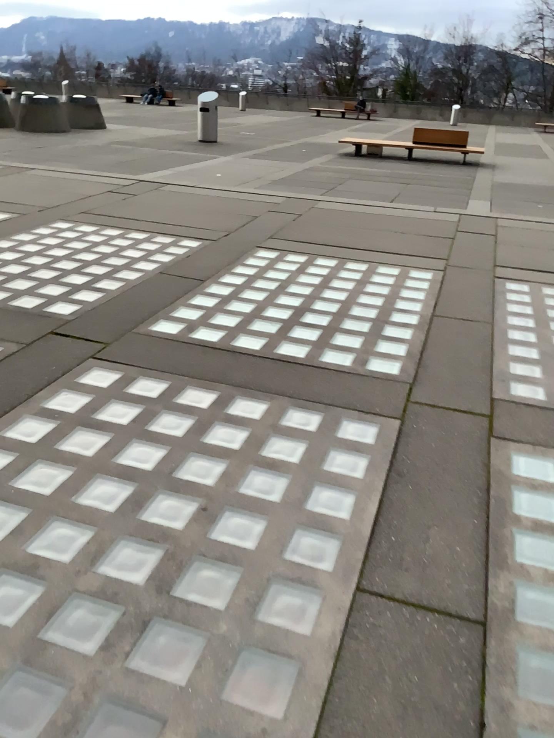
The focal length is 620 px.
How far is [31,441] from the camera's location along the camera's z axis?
259 centimetres

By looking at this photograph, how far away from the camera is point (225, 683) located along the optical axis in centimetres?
161

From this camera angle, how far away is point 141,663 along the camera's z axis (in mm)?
1663

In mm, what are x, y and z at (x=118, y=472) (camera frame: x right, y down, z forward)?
(-623, 443, 2434)

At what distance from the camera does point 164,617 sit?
181cm

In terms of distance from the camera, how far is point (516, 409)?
3.03m

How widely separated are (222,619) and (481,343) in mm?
2614

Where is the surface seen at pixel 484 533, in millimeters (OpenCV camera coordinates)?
(748, 618, 2205)

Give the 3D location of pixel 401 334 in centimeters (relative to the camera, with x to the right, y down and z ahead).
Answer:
(79, -17, 388)

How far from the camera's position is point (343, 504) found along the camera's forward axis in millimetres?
2330

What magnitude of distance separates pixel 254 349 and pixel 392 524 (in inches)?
63.0

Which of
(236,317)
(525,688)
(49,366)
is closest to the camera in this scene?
(525,688)

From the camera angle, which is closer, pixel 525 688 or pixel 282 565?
pixel 525 688

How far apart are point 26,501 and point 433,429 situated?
1.76 meters

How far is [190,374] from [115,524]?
1199mm

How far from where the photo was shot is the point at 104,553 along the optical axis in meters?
2.02

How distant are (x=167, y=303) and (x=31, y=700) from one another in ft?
9.54

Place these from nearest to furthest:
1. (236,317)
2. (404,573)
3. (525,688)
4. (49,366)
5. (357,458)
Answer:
(525,688) → (404,573) → (357,458) → (49,366) → (236,317)

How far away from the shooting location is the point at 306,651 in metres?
1.71

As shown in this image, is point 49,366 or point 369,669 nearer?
point 369,669

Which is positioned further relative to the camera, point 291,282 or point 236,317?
point 291,282

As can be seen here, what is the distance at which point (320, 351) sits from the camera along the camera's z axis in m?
3.58

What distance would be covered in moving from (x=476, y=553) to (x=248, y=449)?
1.01 meters
